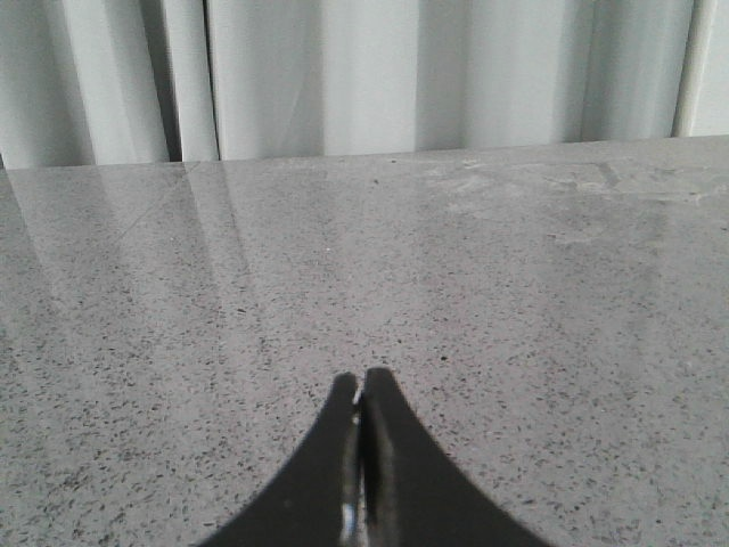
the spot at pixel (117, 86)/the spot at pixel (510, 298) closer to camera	the spot at pixel (510, 298)
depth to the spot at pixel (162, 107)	65.4cm
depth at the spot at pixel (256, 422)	24.4cm
